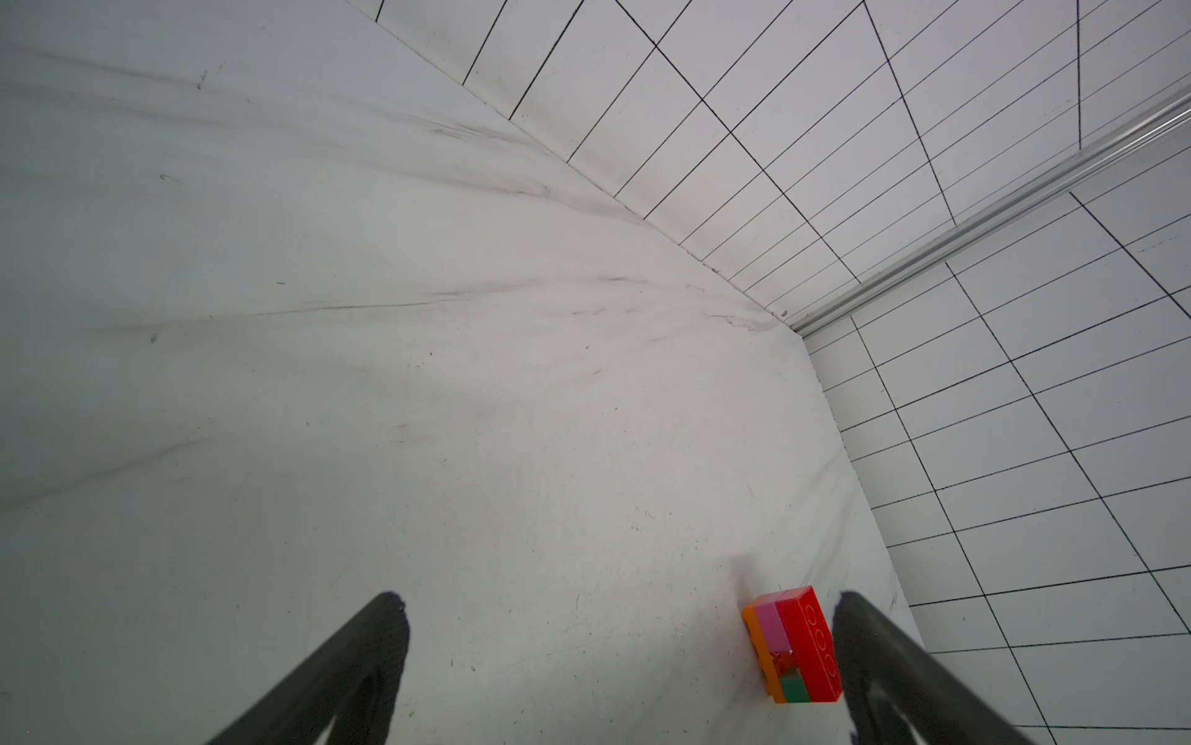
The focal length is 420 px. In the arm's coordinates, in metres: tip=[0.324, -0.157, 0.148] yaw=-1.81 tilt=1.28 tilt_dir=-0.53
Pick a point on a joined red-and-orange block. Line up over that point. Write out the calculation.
Joined red-and-orange block: pixel (783, 616)
Spot straight below the gripper: (390, 669)
Error right in the picture ≈ 0.262 m
Error up in the picture ≈ 0.047 m
Picture right, in the arm's axes = (cos(yaw), sin(yaw)) = (cos(-1.81), sin(-1.81)) = (-0.237, -0.972)
Picture up, in the arm's axes = (-sin(yaw), cos(yaw)) = (0.972, -0.237)
Move = error right × picture right + error up × picture up = 0.262 × (-0.237, -0.972) + 0.047 × (0.972, -0.237) = (-0.016, -0.266) m
Goal = tip + move = (0.324, -0.157) + (-0.016, -0.266) = (0.308, -0.423) m
Length of the move = √((-0.016)² + (-0.266)²) = 0.266 m
Lined up before moving (within 0.02 m)? 0.266 ≥ 0.02, so no
